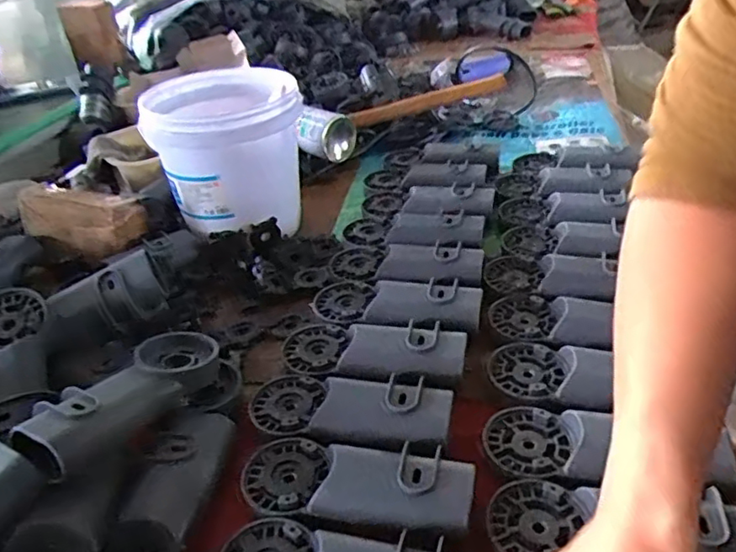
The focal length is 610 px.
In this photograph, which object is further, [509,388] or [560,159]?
[560,159]

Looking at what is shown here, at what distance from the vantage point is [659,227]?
12.04 inches

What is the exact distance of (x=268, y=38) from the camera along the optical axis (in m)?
1.21

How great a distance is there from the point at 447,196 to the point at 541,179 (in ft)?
0.45

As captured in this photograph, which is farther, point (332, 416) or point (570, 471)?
point (332, 416)

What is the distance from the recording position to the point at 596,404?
46.4cm

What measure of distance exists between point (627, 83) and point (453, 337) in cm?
151.1

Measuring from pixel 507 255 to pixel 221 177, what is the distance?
31.9 centimetres

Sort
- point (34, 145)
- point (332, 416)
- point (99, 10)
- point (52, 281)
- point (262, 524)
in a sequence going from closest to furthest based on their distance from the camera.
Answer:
1. point (262, 524)
2. point (332, 416)
3. point (52, 281)
4. point (34, 145)
5. point (99, 10)

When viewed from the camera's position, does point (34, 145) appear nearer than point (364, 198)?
No

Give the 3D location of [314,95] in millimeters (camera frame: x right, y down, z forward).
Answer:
(-91, -307, 1035)

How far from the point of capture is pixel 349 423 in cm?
46.5

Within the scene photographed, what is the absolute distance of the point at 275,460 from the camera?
44.6cm

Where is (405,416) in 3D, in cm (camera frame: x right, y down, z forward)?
(2.8, 10.5, 45.6)

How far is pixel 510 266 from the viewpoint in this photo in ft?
2.10

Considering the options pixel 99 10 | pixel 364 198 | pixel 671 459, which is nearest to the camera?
pixel 671 459

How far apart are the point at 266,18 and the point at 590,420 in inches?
43.43

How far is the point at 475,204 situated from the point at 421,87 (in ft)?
1.70

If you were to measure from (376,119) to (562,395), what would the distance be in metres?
0.61

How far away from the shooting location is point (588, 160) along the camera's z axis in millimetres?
783

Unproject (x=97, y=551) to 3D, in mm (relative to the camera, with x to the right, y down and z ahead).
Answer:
(-172, 175, 385)

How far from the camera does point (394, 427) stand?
1.486ft

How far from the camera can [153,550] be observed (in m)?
0.40
